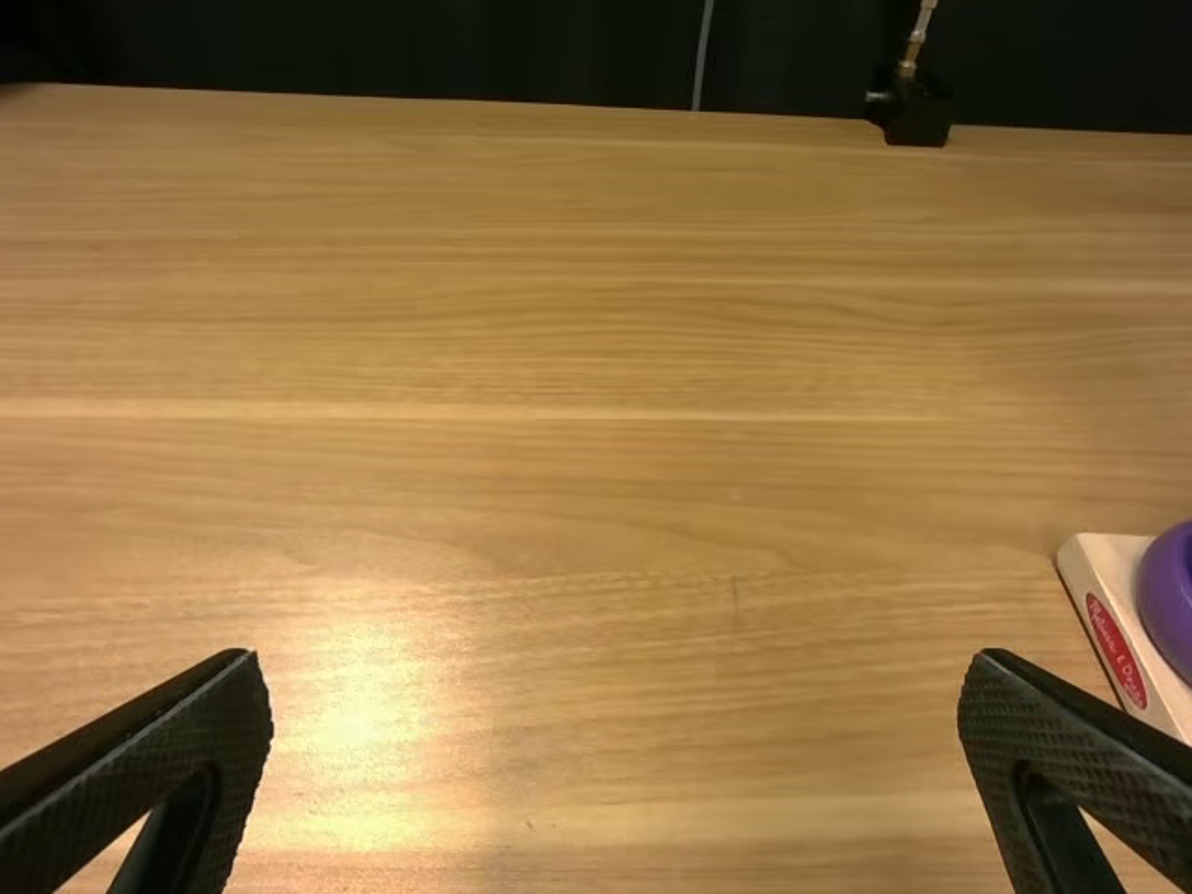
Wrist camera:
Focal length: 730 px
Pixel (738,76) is 22 millimeters above the table.
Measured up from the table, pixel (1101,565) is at 18 millimeters.
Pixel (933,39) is 56 millimeters above the table.
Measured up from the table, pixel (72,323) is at 0 millimeters.
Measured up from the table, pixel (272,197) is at 0 millimeters.
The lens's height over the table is 208 millimeters.
